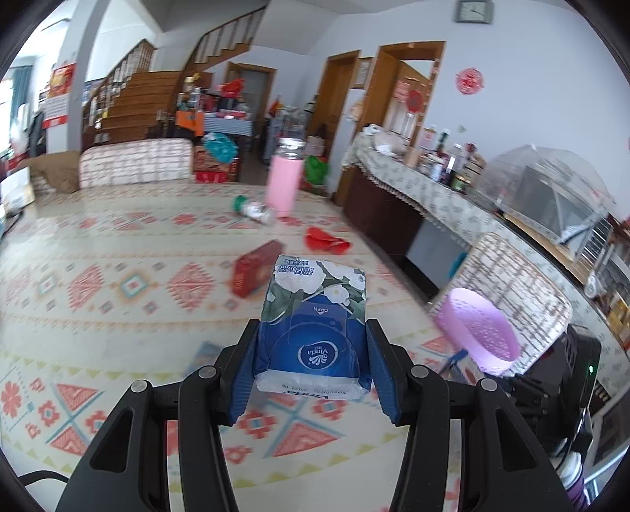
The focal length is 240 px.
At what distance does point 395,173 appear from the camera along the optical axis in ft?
4.433

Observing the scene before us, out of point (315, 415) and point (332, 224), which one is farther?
point (332, 224)

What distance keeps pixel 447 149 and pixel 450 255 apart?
32.52 inches

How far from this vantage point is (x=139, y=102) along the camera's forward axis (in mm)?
2313

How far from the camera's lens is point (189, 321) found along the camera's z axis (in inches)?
10.59

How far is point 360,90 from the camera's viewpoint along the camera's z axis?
7.737 ft

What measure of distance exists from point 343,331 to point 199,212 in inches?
19.73

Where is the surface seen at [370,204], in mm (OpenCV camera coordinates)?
(388, -393, 1596)

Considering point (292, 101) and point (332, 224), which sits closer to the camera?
point (332, 224)

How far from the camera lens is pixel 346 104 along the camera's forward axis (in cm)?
263.3

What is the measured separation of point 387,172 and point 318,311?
1.502 meters

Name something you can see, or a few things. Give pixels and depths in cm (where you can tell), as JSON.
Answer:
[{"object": "pink perforated basket", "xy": [478, 335]}, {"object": "chair", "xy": [512, 276], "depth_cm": 54.2}, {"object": "soft Vinda tissue pack", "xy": [315, 315], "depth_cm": 10.8}]

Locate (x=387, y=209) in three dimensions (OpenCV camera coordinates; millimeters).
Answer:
(508, -361, 1593)

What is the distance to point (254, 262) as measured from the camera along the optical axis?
0.312 meters

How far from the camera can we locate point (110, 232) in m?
0.358

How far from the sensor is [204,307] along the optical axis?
295mm

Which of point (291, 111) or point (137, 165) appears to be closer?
point (137, 165)

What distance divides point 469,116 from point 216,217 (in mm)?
1853
